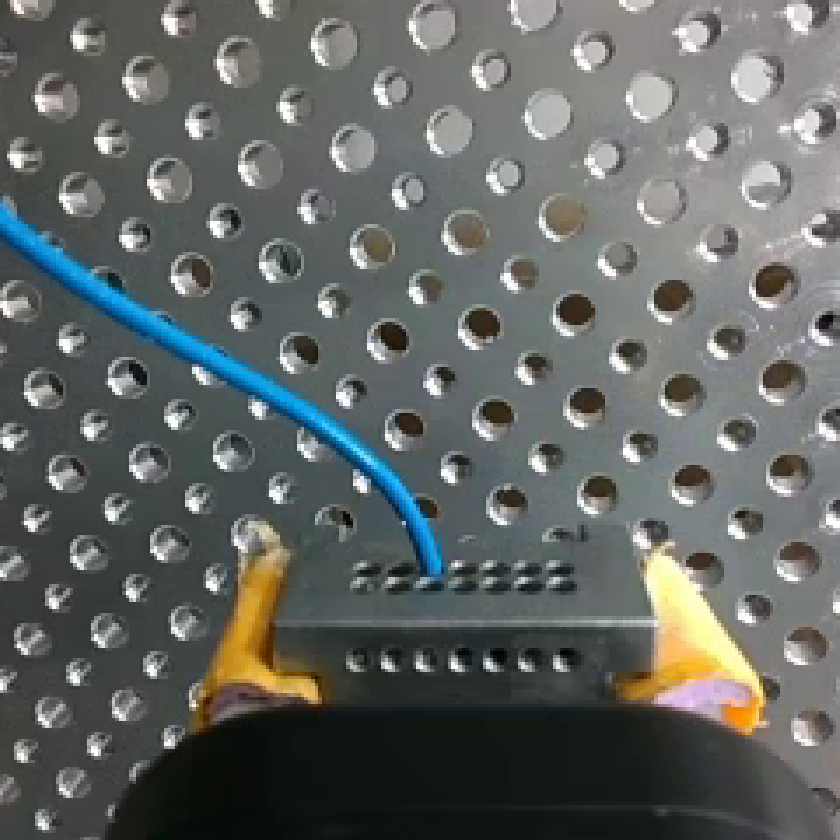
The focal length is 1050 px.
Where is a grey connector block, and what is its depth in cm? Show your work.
Pixel: (516, 631)
Edge pixels: (276, 633), (654, 610)
Size in the image = √((654 − 276)² + (633 − 610)²) = 379 px
Physical size ≈ 4.2 cm
Depth = focal length × physical size / size in the image = 1050 × 4.2 / 379 = 11.6 cm
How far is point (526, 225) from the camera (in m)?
0.216
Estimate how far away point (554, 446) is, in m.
0.230
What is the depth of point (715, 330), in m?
0.217
